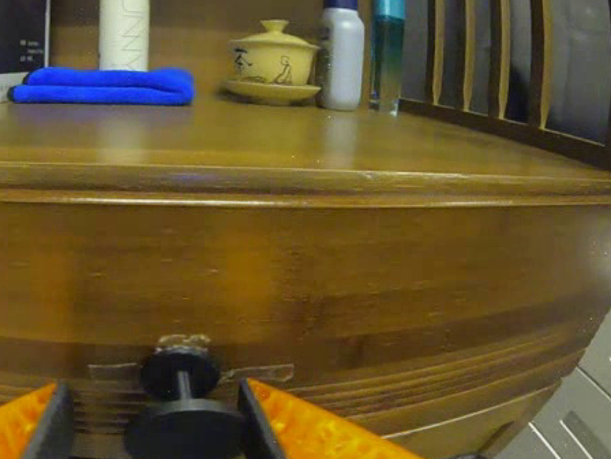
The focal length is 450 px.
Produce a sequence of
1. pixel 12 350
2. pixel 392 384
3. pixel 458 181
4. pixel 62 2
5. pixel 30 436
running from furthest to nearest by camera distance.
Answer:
pixel 62 2, pixel 392 384, pixel 458 181, pixel 12 350, pixel 30 436

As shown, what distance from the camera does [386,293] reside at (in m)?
0.17

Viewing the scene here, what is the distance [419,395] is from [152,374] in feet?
0.43

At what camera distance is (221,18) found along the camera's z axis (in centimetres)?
43.0

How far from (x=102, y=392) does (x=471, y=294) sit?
154mm

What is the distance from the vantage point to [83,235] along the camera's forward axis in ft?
0.39

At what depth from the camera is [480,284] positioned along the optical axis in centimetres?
18.4

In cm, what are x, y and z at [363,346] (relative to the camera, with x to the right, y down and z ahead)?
(2.5, 5.2, 17.2)

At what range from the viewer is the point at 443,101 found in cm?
42.7

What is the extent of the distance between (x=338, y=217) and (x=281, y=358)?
0.06 meters

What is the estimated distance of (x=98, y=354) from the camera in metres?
0.14

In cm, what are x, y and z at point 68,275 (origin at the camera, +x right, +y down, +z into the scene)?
(-7.1, 1.7, 12.2)

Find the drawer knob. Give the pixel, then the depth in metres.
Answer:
[184,428], 0.112 metres

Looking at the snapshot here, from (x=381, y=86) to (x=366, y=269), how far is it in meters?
0.33

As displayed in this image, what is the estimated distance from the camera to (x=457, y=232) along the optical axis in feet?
0.54

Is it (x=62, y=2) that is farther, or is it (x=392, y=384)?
(x=62, y=2)

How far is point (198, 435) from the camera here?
114 mm

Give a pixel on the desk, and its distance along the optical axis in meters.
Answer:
(154, 156), 0.137 meters
